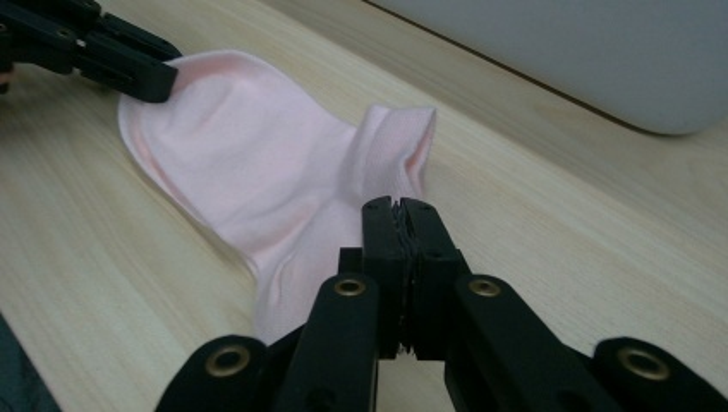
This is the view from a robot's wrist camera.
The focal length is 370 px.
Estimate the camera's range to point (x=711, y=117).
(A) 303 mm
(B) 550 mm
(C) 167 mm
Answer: (C)
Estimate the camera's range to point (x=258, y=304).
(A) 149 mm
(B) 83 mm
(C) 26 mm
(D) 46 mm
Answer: (A)
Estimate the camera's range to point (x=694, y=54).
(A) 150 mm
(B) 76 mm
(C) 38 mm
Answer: (A)
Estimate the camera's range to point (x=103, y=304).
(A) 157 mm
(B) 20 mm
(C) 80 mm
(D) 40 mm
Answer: (A)
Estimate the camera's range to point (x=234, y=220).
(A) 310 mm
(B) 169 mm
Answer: (B)
